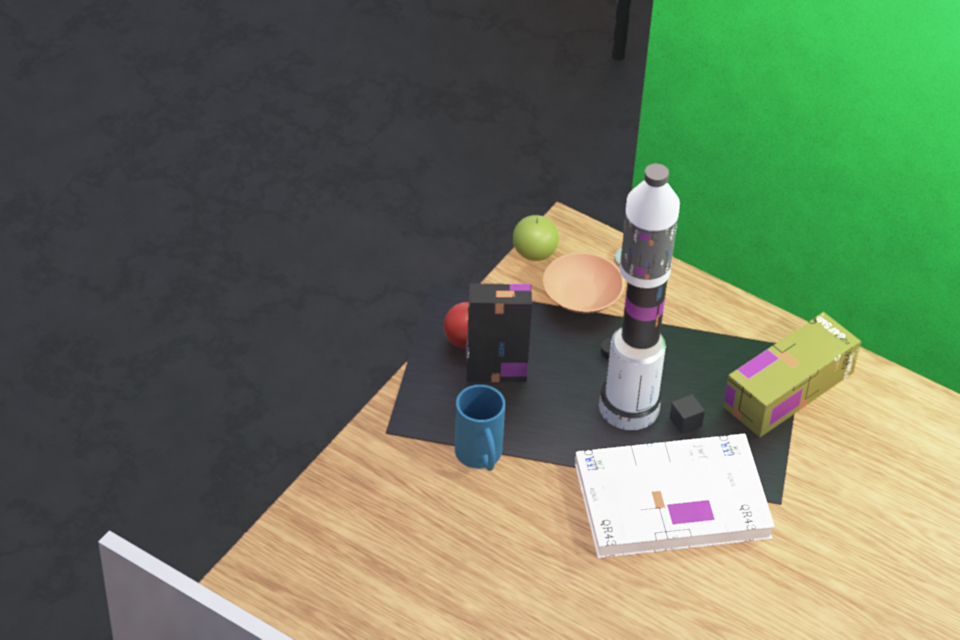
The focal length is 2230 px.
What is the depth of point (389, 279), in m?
4.185
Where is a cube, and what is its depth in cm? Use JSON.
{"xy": [687, 414], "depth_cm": 310.4}
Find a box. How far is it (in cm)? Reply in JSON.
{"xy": [498, 332], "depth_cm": 310.2}
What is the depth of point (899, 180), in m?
3.388
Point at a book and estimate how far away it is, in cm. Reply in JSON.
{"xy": [673, 495], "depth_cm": 301.5}
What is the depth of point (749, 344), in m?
3.245
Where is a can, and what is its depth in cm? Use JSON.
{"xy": [634, 375], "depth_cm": 303.9}
